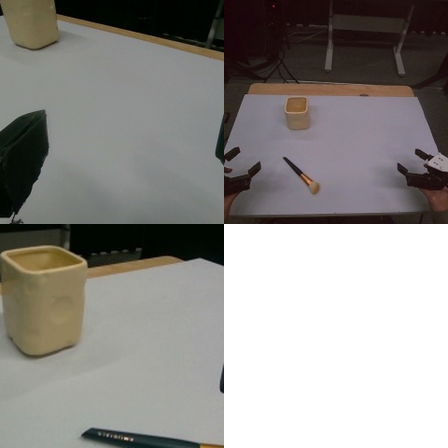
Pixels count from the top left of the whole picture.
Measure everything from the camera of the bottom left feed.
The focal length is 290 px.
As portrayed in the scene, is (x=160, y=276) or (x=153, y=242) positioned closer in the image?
(x=160, y=276)

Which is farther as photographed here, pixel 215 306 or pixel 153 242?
pixel 153 242

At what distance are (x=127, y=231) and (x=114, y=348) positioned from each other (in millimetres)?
2604

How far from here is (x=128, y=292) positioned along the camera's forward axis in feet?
1.81

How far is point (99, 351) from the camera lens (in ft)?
1.24

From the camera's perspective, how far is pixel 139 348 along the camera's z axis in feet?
1.30

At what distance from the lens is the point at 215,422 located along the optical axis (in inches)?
11.98

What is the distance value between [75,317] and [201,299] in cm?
30.4

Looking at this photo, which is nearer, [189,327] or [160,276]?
[189,327]

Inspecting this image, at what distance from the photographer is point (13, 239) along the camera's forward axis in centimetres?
178.3

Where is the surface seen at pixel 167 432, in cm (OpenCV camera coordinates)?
(5.1, 9.2, 28.3)

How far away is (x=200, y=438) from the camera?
0.28m

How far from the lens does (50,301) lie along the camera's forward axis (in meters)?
0.31

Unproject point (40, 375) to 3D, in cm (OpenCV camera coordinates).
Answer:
(-8.1, 4.5, 32.2)

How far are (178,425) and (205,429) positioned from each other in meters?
0.03

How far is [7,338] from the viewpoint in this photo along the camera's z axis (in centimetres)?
37.4

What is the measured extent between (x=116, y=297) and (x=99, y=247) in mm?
2285

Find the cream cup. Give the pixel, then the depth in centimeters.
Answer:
(43,299), 30.1 centimeters
